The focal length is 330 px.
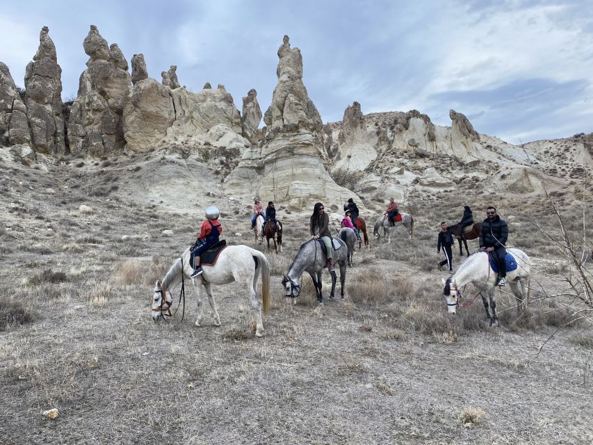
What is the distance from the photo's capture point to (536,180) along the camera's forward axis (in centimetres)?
4112

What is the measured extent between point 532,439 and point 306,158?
32.4 meters

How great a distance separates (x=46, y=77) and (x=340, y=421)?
5079 centimetres

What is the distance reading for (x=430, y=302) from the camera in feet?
27.4

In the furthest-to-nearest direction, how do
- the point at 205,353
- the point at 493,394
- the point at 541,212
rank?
1. the point at 541,212
2. the point at 205,353
3. the point at 493,394

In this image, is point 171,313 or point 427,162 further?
point 427,162

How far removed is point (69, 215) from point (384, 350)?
83.7 ft

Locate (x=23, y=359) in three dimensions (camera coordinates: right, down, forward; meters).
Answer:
(-4.19, 2.10, 5.15)

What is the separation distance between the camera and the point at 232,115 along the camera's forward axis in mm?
45875

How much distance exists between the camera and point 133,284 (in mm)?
9797

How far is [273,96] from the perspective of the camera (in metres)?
38.4

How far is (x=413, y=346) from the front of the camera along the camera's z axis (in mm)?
6051

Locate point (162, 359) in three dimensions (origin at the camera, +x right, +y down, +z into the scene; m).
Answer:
(-2.16, 2.21, 5.38)

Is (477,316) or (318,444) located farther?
(477,316)

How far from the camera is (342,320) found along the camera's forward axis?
7.43 metres

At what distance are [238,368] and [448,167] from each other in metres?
54.8

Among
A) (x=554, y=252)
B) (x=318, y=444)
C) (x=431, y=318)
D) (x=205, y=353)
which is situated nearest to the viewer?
(x=318, y=444)

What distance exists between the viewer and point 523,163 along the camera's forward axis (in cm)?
5659

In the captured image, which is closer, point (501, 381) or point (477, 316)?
point (501, 381)

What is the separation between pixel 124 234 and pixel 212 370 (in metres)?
17.9

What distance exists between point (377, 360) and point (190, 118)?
144 feet

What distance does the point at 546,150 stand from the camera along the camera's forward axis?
67500mm

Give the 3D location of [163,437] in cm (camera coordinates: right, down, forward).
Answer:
(-144, 232, 362)
